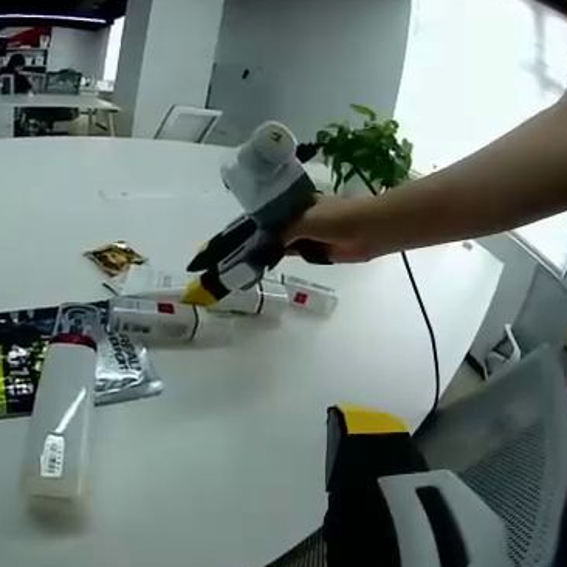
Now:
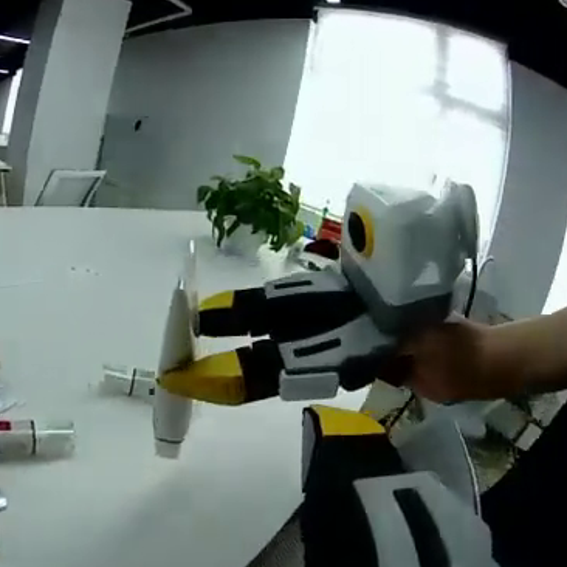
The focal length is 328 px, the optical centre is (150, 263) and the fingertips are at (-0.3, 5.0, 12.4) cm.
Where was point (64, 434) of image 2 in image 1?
[223, 323]
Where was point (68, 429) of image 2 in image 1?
[228, 319]
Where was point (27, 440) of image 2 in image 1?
[189, 324]
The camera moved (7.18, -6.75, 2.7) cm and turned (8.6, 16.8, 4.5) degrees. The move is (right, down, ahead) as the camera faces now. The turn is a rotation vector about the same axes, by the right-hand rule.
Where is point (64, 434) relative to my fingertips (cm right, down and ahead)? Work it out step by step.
In image 1: (223, 323)
Lens distortion: too large to triangulate
Estimated depth ≈ 28.1 cm
Right of the camera ≈ -8.4 cm
Down from the camera ≈ 16.7 cm
From the fingertips = (right, down, depth) - fingertips = (-8.4, 16.7, 28.1) - (-0.3, 5.0, 12.4) = (-8.1, 11.7, 15.7) cm
Would the fingertips close on that exact spot? no
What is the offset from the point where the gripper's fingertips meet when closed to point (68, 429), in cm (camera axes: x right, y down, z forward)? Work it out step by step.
In image 1: (228, 319)
Lens distortion: too large to triangulate
Estimated depth ≈ 28.6 cm
Right of the camera ≈ -8.0 cm
Down from the camera ≈ 16.3 cm
From the fingertips = (right, down, depth) - fingertips = (-8.0, 16.3, 28.6) - (-0.3, 5.0, 12.4) = (-7.7, 11.3, 16.2) cm
Would the fingertips close on that exact spot? no
